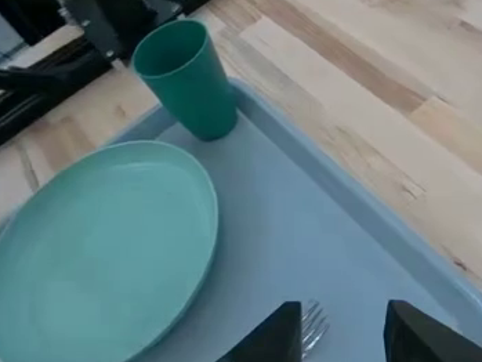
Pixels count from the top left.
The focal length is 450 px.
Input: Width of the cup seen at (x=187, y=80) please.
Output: around 6.9 centimetres
